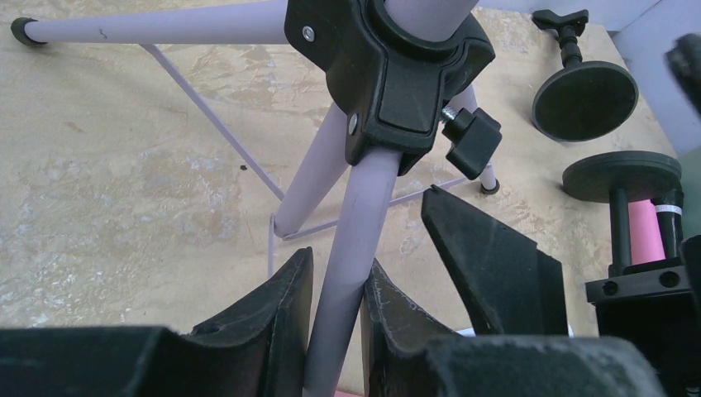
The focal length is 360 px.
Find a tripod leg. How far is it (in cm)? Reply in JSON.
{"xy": [373, 174], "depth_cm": 9.6}
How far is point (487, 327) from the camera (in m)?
0.12
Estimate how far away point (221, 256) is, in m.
0.27
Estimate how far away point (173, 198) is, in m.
0.28
